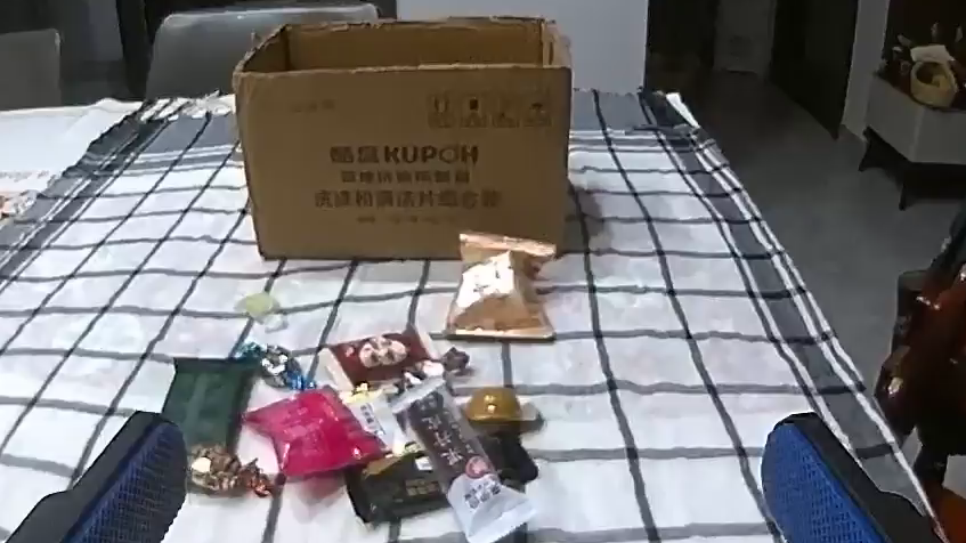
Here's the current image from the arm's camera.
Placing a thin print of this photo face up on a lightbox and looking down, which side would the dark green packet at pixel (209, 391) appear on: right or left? left
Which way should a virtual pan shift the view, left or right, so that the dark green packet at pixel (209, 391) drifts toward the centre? left
